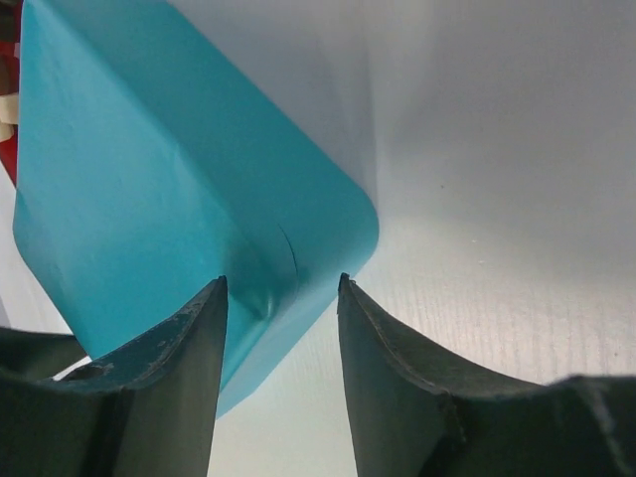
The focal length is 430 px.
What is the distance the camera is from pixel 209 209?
14.4 centimetres

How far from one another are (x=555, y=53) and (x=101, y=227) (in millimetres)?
189

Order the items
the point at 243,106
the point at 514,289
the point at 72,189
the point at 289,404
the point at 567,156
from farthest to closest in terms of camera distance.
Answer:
the point at 289,404 → the point at 72,189 → the point at 243,106 → the point at 514,289 → the point at 567,156

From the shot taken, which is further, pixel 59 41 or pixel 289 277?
pixel 59 41

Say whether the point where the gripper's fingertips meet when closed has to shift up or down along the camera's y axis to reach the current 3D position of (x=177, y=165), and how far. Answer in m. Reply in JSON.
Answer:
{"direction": "up", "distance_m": 0.043}

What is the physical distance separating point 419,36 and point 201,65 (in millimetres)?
94

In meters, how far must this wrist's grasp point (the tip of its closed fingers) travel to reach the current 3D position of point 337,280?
0.030

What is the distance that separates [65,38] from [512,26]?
0.163m

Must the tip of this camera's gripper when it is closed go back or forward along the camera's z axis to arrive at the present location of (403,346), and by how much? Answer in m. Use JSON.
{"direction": "back", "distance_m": 0.058}

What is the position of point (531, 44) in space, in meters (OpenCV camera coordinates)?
(0.062, -0.056, 0.128)

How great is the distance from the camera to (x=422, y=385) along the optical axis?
0.066 m

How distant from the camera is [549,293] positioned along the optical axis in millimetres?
146

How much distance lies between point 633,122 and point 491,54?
43 mm

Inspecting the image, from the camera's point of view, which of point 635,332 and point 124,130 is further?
point 124,130

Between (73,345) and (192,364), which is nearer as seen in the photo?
(192,364)

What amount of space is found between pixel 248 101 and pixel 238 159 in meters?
0.040

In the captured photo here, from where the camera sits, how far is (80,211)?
204mm

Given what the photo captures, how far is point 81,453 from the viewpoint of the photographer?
0.157 feet

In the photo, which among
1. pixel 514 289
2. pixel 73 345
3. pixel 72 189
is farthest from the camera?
pixel 73 345

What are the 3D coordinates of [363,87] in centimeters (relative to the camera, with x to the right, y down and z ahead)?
(1.7, -5.7, 16.4)

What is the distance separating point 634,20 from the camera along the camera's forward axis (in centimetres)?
11.4

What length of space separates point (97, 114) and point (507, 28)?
15.1cm

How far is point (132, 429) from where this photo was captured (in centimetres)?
5.5

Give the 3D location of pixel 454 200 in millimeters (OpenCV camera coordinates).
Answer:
(48, -14, 156)

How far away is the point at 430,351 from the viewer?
0.089m

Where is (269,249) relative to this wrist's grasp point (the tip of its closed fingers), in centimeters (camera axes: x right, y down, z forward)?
(-0.3, -1.3, -0.9)

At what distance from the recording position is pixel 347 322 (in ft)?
0.423
